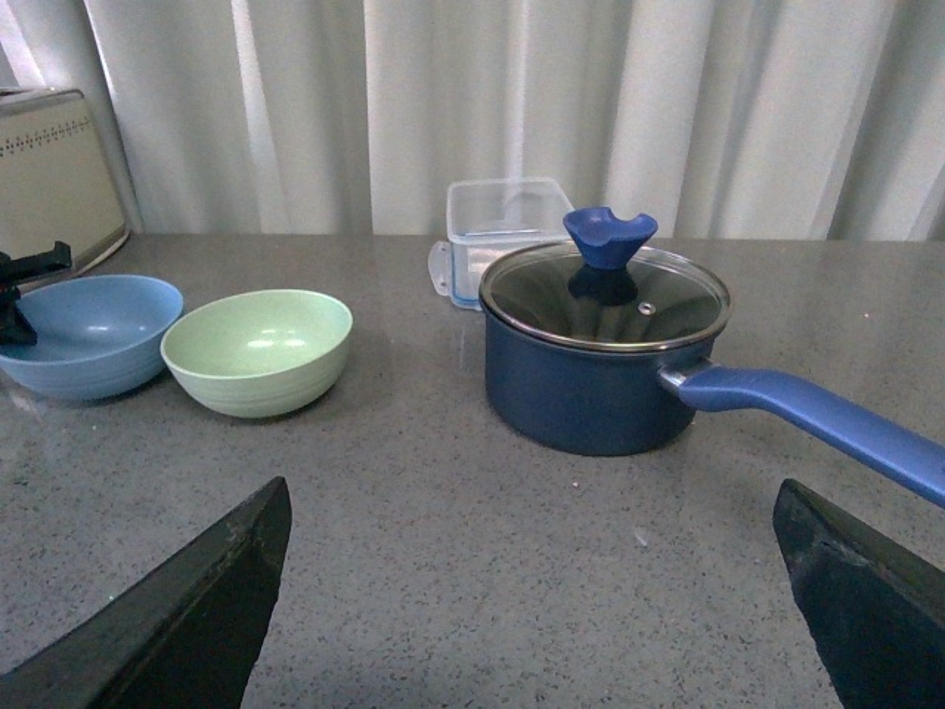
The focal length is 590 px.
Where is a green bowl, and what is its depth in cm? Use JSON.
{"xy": [259, 349], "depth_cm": 48.8}
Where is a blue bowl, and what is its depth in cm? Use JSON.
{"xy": [84, 334], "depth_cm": 49.9}
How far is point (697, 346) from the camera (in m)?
0.351
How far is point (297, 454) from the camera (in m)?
0.396
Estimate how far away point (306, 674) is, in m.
0.265
